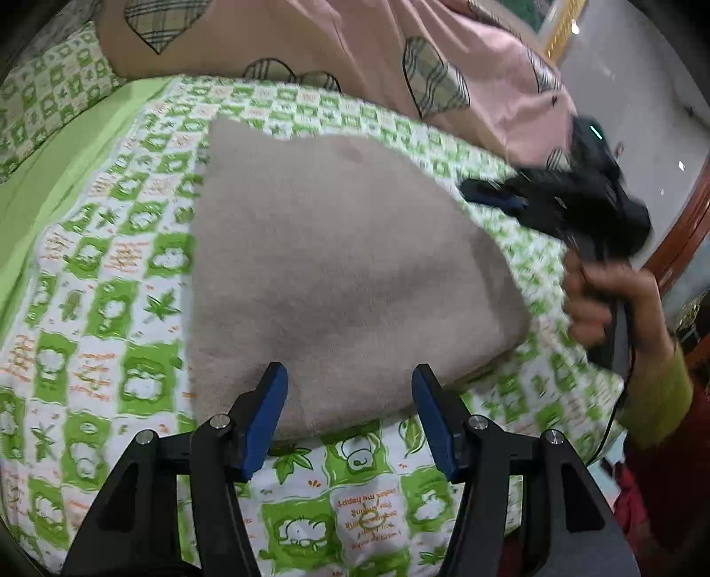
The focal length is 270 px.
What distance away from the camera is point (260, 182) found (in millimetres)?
187

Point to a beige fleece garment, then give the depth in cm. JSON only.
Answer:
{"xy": [337, 266], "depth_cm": 16.2}

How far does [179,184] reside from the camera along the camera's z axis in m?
0.22

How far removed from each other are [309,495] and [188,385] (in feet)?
0.29

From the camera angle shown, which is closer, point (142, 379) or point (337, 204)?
point (142, 379)

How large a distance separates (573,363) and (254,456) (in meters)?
0.33

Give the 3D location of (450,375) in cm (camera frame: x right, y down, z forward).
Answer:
(6.3, 4.9, 15.9)

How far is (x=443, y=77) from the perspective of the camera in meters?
0.43

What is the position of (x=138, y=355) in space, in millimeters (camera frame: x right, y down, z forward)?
(-124, 34, 123)

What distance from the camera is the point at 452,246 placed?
0.663ft

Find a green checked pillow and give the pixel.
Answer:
(45,102)

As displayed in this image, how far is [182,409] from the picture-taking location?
0.12m

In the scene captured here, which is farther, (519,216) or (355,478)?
(519,216)

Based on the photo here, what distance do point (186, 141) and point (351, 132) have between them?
261 mm

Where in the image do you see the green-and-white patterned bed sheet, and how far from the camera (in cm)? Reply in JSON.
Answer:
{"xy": [133, 311], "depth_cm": 13.7}

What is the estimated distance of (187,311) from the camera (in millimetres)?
152

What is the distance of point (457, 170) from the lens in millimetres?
446

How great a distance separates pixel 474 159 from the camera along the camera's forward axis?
1.721 feet

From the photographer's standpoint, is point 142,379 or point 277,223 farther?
point 277,223

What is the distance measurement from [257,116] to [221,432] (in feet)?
1.38
